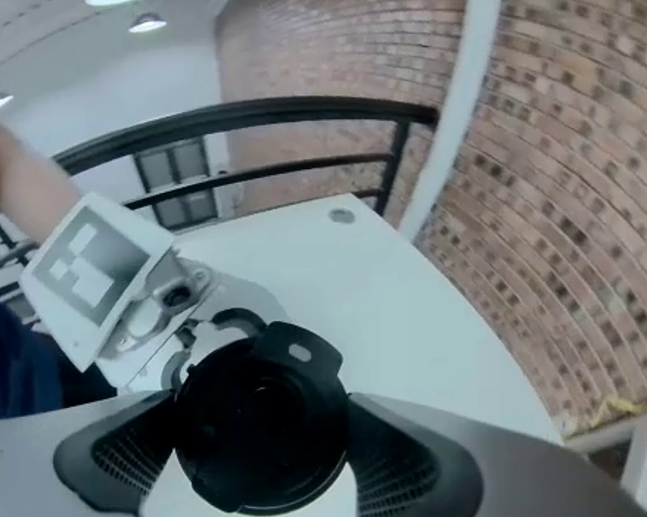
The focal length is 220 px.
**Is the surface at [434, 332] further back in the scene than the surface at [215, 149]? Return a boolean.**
False

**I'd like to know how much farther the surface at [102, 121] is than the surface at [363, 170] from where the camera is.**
That's about 118 cm.

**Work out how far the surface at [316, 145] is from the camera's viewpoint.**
The surface at [316, 145] sits about 176 cm away.

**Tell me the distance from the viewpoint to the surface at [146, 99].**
293 cm from the camera.

